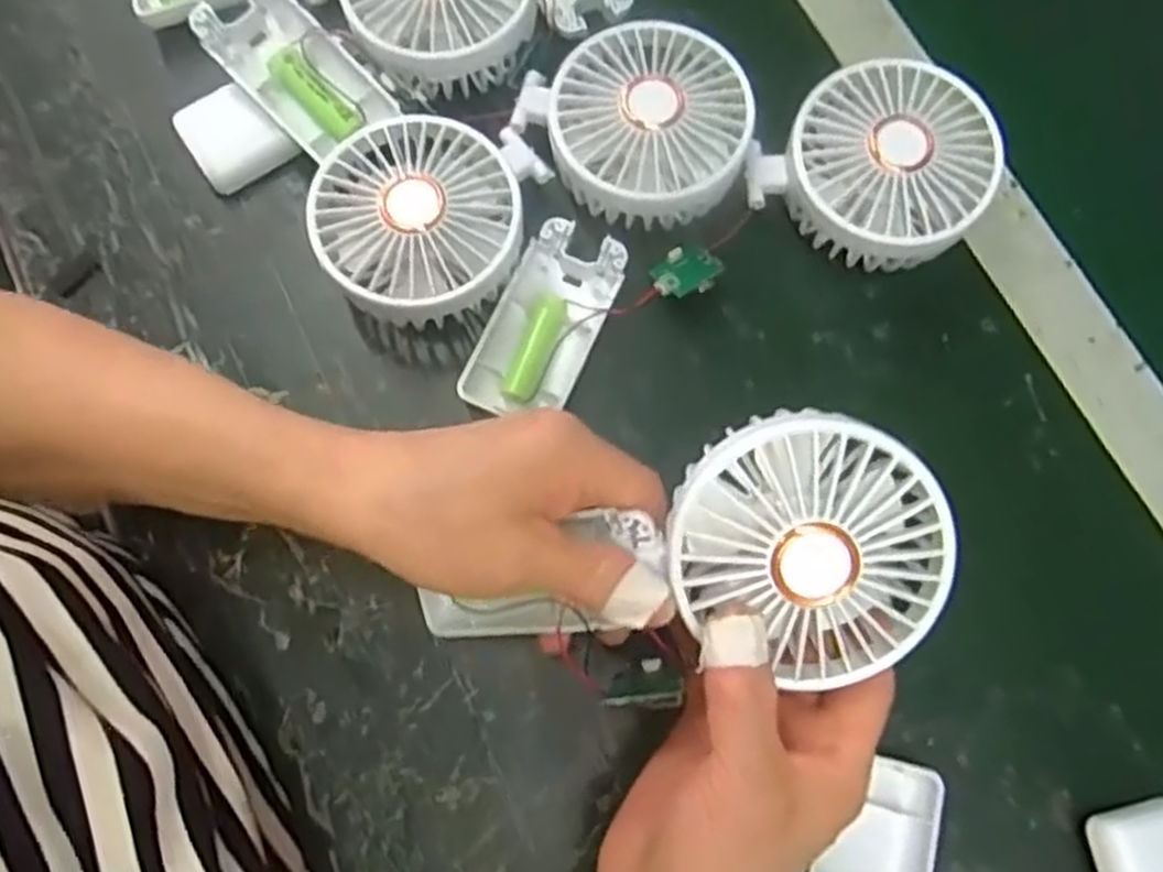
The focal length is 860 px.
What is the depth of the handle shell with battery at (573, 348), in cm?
37.7
